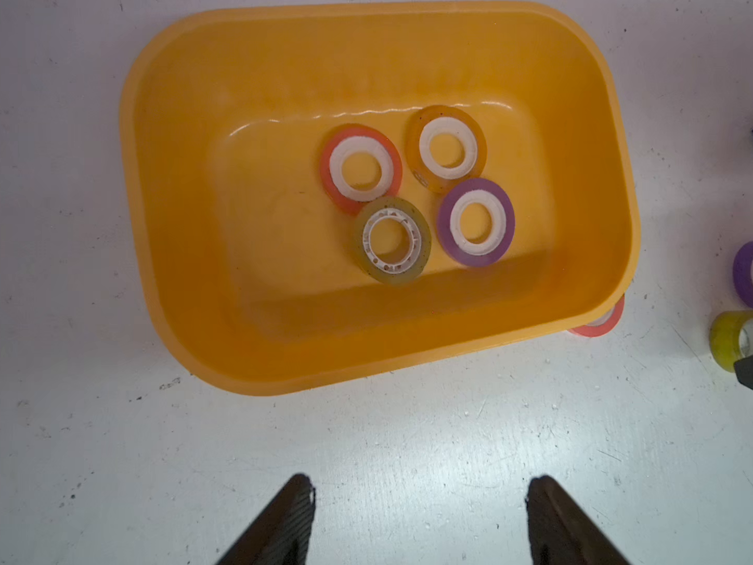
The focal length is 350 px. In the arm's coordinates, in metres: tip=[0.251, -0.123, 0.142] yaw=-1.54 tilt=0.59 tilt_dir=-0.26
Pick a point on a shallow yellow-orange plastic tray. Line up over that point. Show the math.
Shallow yellow-orange plastic tray: pixel (269, 315)
Spot straight below the gripper: (379, 402)
Gap right in the image ≈ -0.068 m
Gap up in the image ≈ 0.052 m
Image right, in the arm's axes = (cos(yaw), sin(yaw)) = (cos(-1.54), sin(-1.54)) = (0.031, -1.000)
Image up, in the arm's axes = (-sin(yaw), cos(yaw)) = (1.000, 0.031)
Move = gap right × image right + gap up × image up = -0.068 × (0.031, -1.000) + 0.052 × (1.000, 0.031) = (0.050, 0.070) m
Goal = tip + move = (0.251, -0.123) + (0.050, 0.070) = (0.301, -0.053) m
Length of the move = √(0.050² + 0.070²) = 0.086 m
Lined up to begin with (within 0.02 m)? 0.086 ≥ 0.02, so no
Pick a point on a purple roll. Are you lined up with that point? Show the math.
Purple roll: pixel (474, 191)
Spot straight below the gripper: (379, 402)
Gap right in the image ≈ 0.060 m
Gap up in the image ≈ 0.128 m
Image right, in the arm's axes = (cos(yaw), sin(yaw)) = (cos(-1.54), sin(-1.54)) = (0.031, -1.000)
Image up, in the arm's axes = (-sin(yaw), cos(yaw)) = (1.000, 0.031)
Move = gap right × image right + gap up × image up = 0.060 × (0.031, -1.000) + 0.128 × (1.000, 0.031) = (0.130, -0.056) m
Goal = tip + move = (0.251, -0.123) + (0.130, -0.056) = (0.381, -0.179) m
Length of the move = √(0.130² + (-0.056)²) = 0.142 m
Lined up (within 0.02 m)? 0.142 ≥ 0.02, so no
